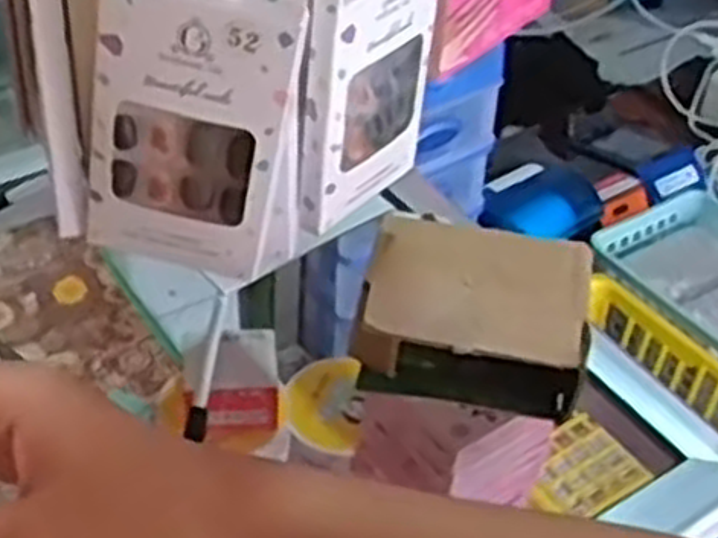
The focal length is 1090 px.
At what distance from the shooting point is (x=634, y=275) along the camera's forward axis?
84.1cm

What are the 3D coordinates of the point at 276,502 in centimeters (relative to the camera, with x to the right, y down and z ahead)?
(-2.7, 7.7, 35.7)

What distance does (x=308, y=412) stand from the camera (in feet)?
2.320

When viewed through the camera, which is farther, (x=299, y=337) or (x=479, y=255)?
(x=299, y=337)

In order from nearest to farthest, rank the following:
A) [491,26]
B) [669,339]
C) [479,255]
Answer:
[479,255] → [491,26] → [669,339]

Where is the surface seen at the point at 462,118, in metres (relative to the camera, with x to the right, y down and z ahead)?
(0.072, -0.105, 0.759)

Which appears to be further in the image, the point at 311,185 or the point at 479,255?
the point at 479,255

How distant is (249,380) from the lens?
0.658 m

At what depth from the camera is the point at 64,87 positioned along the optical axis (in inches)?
15.93

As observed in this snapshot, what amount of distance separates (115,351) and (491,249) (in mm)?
1451

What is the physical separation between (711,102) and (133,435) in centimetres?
90.9

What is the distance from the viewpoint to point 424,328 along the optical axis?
1.558 ft

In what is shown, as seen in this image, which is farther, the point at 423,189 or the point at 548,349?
the point at 423,189

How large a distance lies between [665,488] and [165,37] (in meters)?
0.303

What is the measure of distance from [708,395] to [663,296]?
82mm

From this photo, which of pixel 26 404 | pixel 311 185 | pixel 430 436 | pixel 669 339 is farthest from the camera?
pixel 669 339

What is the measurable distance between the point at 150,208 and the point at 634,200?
2.091ft

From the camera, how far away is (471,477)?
598 millimetres

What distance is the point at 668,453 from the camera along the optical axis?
0.500 meters

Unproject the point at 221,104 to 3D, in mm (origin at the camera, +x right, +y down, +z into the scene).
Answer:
(-48, -58, 383)

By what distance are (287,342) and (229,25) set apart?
1.637 ft

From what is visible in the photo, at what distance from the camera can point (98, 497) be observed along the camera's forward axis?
0.330m

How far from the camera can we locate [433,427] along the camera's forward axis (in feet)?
1.861
